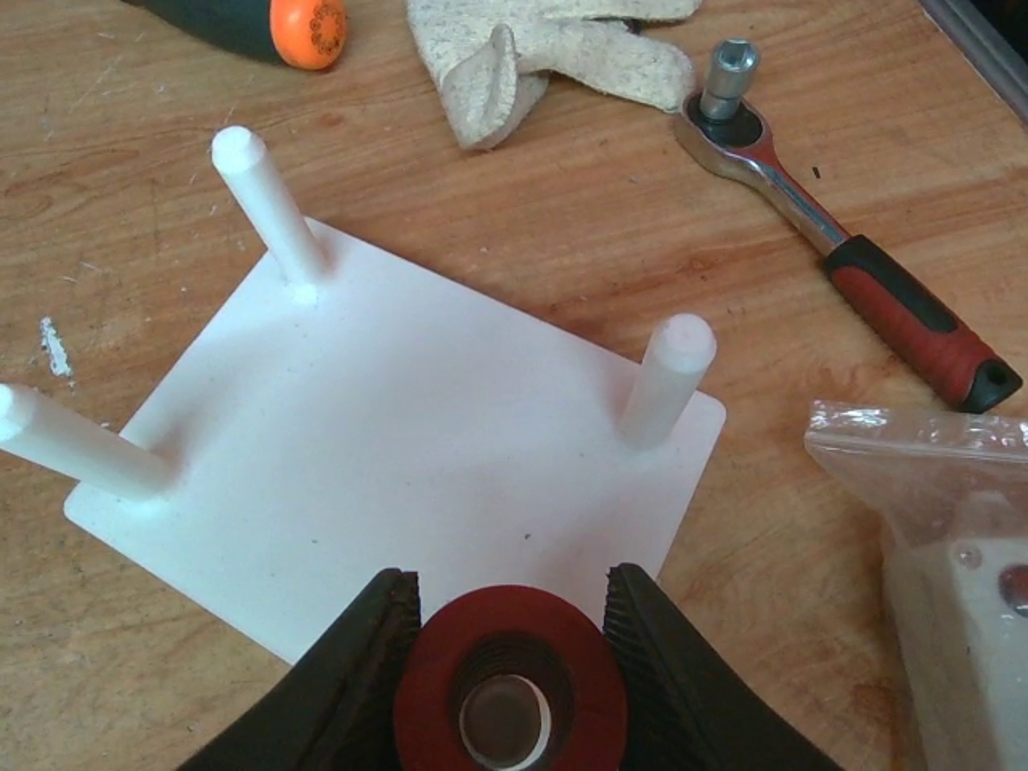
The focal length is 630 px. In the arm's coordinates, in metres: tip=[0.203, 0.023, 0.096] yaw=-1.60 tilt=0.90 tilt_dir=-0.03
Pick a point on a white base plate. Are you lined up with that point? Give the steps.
White base plate: at (402, 421)
Spot straight below the gripper: (514, 597)
Offset right in the image ≈ -0.035 m
Offset up in the image ≈ 0.057 m
Image right, in the arm's axes = (cos(yaw), sin(yaw)) = (cos(-1.60), sin(-1.60)) = (-0.029, -1.000)
Image up, in the arm's axes = (-sin(yaw), cos(yaw)) = (1.000, -0.029)
Move = offset right × image right + offset up × image up = -0.035 × (-0.029, -1.000) + 0.057 × (1.000, -0.029) = (0.058, 0.033) m
Goal = tip + move = (0.203, 0.023) + (0.058, 0.033) = (0.261, 0.056) m
Length of the move = √(0.058² + 0.033²) = 0.067 m
Lined up (within 0.02 m)? 0.067 ≥ 0.02, so no
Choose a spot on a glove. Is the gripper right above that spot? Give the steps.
Glove: at (490, 52)
Spot straight below the gripper: (514, 597)
Offset right in the image ≈ -0.008 m
Offset up in the image ≈ 0.176 m
Image right, in the arm's axes = (cos(yaw), sin(yaw)) = (cos(-1.60), sin(-1.60)) = (-0.029, -1.000)
Image up, in the arm's axes = (-sin(yaw), cos(yaw)) = (1.000, -0.029)
Move = offset right × image right + offset up × image up = -0.008 × (-0.029, -1.000) + 0.176 × (1.000, -0.029) = (0.176, 0.003) m
Goal = tip + move = (0.203, 0.023) + (0.176, 0.003) = (0.379, 0.026) m
Length of the move = √(0.176² + 0.003²) = 0.176 m
Lined up (within 0.02 m)? 0.176 ≥ 0.02, so no
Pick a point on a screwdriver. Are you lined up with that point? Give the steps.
Screwdriver: at (297, 32)
Spot straight below the gripper: (514, 597)
Offset right in the image ≈ -0.084 m
Offset up in the image ≈ 0.214 m
Image right, in the arm's axes = (cos(yaw), sin(yaw)) = (cos(-1.60), sin(-1.60)) = (-0.029, -1.000)
Image up, in the arm's axes = (-sin(yaw), cos(yaw)) = (1.000, -0.029)
Move = offset right × image right + offset up × image up = -0.084 × (-0.029, -1.000) + 0.214 × (1.000, -0.029) = (0.216, 0.078) m
Goal = tip + move = (0.203, 0.023) + (0.216, 0.078) = (0.419, 0.101) m
Length of the move = √(0.216² + 0.078²) = 0.230 m
Lined up (within 0.02 m)? 0.230 ≥ 0.02, so no
